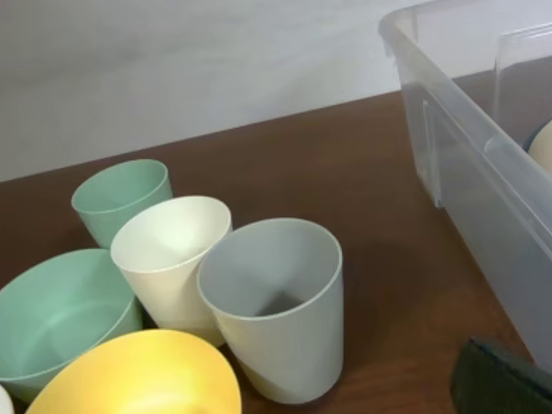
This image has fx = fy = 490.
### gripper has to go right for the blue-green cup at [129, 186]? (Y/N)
N

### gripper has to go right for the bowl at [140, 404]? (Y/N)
N

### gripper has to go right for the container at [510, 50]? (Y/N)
Y

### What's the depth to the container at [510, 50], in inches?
15.7 in

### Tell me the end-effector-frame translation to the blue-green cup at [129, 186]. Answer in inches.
left by 3.2 in, down by 4.0 in, forward by 11.8 in

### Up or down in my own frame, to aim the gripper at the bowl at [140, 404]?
down

